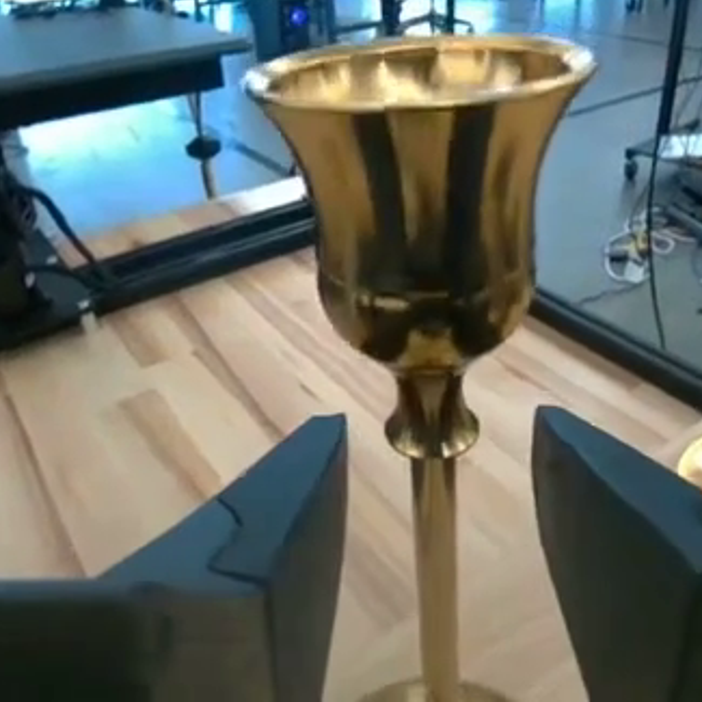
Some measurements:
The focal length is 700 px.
[request] From the wrist camera view, how far is the thin stem seen at x=428, y=554 from the fingertips?
[reply] 1.8 centimeters
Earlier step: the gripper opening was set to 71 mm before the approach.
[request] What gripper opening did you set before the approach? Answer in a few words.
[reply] 71 mm
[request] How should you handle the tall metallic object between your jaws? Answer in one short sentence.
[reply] Grip it gently around the stem and keep it upright so it doesn't tip over.
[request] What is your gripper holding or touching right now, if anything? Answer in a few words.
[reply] Nothing; the jaws are open.
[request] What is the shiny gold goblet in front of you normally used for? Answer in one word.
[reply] Drinking
